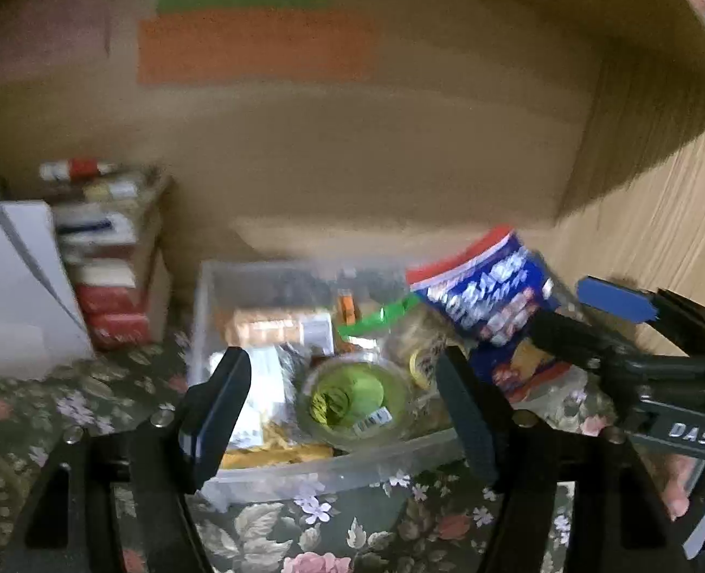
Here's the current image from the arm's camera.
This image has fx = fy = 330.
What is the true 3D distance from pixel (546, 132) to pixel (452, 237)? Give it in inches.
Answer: 7.3 in
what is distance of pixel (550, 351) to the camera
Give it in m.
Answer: 0.132 m
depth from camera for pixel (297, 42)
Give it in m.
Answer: 0.215 m
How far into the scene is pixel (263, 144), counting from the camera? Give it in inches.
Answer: 10.5 in
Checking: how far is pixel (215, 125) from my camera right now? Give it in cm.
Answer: 24.2 cm
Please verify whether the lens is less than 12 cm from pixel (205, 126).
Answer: no
